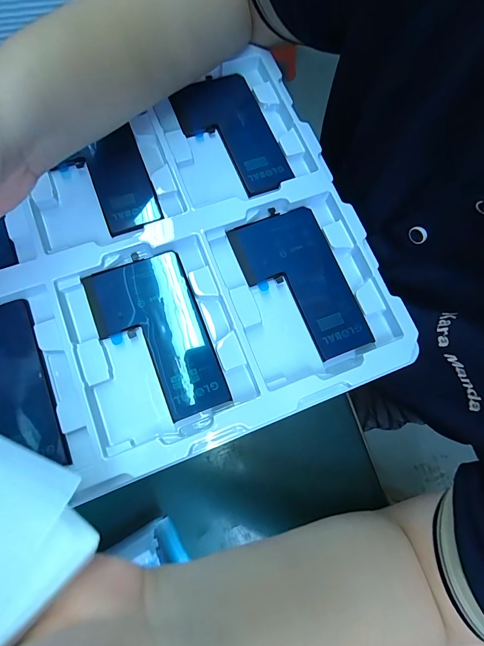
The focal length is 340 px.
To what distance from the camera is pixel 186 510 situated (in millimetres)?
302

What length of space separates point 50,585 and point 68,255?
17.8 cm

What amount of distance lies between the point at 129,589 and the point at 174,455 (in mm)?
72

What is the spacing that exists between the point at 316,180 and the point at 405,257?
0.085 metres

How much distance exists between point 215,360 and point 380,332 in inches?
4.55

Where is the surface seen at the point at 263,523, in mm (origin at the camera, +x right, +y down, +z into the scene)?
(19, 180, 305)

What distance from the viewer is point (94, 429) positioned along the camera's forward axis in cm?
20.2

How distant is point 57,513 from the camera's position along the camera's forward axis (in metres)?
0.125

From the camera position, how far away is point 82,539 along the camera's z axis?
0.424ft

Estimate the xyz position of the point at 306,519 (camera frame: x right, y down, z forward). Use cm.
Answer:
(5.8, 17.7, 30.6)

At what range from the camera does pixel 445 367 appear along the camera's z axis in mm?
221

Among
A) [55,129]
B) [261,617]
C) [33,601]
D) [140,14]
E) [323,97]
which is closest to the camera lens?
[33,601]

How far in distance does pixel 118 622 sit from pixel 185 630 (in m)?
0.027

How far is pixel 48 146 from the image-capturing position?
0.186 meters

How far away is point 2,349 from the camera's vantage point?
0.824ft

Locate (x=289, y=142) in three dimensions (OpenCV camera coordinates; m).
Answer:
(0.037, -0.140, 0.263)

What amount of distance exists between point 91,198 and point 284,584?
0.271m

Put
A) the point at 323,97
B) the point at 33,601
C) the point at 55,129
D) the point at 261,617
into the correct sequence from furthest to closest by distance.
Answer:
the point at 323,97, the point at 55,129, the point at 261,617, the point at 33,601

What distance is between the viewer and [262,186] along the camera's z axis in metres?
0.253

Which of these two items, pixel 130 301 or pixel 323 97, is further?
pixel 323 97

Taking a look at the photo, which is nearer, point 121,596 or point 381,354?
point 121,596

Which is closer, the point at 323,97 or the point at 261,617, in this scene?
the point at 261,617

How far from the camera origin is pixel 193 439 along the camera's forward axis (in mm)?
200
